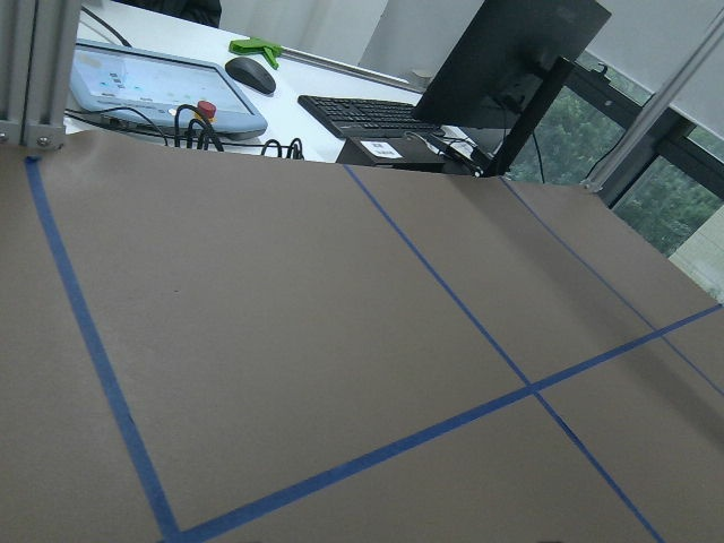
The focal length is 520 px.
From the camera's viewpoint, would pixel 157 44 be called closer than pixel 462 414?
No

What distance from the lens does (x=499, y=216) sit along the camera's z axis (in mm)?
888

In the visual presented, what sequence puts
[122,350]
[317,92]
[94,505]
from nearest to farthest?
[94,505] < [122,350] < [317,92]

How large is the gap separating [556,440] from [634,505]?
3.59 inches

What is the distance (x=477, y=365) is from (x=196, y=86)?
2.203 feet

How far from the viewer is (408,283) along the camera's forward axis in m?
0.604

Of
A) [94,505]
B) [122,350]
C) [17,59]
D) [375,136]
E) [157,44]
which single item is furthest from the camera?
[375,136]

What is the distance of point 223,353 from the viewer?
40.7 centimetres

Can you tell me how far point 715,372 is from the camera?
2.714 feet

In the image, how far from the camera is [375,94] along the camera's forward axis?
1.427 m

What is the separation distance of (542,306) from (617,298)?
22.5 centimetres

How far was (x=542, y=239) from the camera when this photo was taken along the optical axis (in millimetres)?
901

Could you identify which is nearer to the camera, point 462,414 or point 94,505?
point 94,505

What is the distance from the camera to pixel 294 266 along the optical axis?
52.8 centimetres

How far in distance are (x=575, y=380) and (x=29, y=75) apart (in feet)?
2.052

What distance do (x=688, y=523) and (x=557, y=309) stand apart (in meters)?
0.295

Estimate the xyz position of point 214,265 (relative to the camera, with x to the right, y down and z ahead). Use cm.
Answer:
(-13.3, -0.8, 47.5)

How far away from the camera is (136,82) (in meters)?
0.810

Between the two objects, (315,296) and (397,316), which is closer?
(315,296)

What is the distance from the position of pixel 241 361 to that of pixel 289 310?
80 millimetres

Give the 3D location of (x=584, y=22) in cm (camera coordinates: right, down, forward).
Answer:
(45.6, -51.7, 107.5)

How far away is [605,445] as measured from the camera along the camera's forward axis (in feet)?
1.807

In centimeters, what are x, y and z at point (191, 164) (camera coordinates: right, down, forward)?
(-18.7, -12.0, 57.6)
